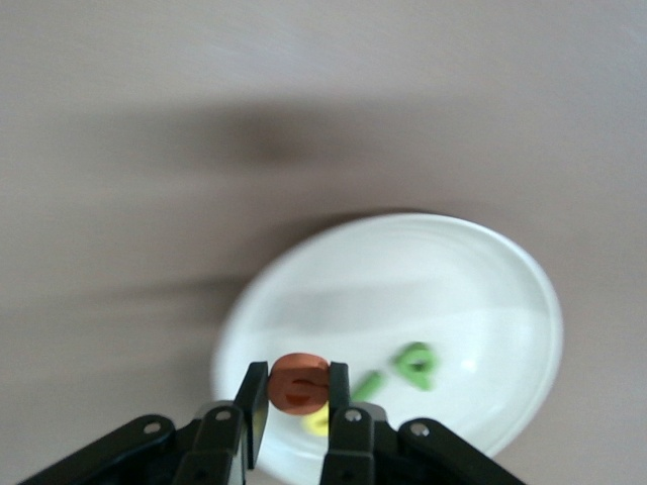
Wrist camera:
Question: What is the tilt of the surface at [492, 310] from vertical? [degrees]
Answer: 77

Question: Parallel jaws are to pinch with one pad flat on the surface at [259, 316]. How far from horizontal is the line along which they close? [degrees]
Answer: 49

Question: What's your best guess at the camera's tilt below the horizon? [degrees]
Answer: 69

